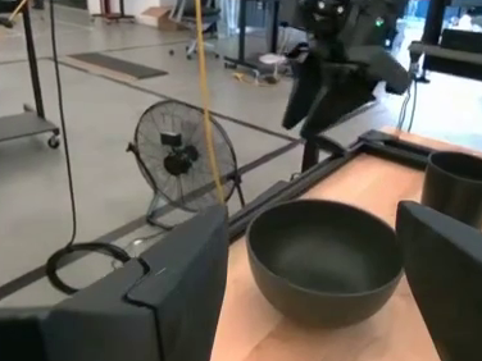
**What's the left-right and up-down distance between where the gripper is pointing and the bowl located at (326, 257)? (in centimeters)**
4.8 centimetres to the right and 21.2 centimetres down, then it's aligned.

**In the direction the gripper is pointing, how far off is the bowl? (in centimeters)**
28.1 centimetres.

